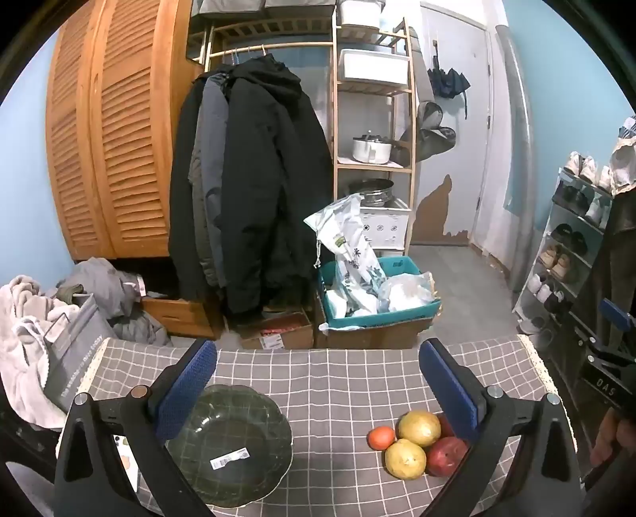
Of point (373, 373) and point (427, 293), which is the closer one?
point (373, 373)

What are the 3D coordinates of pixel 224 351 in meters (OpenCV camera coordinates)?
(-0.209, 0.189, 0.505)

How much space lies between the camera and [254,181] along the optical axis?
58.8 cm

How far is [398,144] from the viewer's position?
84.9 centimetres

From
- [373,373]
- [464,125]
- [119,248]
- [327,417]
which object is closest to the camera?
[327,417]

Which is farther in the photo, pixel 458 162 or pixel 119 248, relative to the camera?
pixel 458 162

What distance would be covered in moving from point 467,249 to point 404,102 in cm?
139.2

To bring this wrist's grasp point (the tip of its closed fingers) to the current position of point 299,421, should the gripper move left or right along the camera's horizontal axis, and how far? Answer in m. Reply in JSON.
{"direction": "left", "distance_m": 0.030}

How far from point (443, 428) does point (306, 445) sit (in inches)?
9.42

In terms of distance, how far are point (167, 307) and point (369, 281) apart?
81.8 cm

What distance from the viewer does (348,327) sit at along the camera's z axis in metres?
0.661

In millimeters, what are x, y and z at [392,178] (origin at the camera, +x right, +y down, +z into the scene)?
(374, -442, 1099)

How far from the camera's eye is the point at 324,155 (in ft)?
2.696

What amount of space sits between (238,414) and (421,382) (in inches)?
15.05

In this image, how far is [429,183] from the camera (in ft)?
5.210

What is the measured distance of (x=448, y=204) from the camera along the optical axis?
5.478ft

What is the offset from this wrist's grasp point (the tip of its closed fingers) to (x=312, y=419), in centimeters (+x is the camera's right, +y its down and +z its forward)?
(-0.7, 23.3, 24.3)

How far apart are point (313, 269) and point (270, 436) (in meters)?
0.522

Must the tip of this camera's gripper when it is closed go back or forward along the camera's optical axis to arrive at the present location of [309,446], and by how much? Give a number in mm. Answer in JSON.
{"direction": "forward", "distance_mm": 195}

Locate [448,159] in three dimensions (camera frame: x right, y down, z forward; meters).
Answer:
(0.972, -0.805, 1.479)

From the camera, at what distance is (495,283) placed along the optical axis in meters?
1.380

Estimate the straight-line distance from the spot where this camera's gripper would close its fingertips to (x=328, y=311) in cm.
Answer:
55.7

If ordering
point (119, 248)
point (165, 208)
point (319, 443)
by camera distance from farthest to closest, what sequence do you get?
point (119, 248) > point (165, 208) > point (319, 443)

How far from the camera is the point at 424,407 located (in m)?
0.402

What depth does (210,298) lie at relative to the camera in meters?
0.917

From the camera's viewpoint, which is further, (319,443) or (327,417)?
(327,417)

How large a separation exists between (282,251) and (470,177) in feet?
5.461
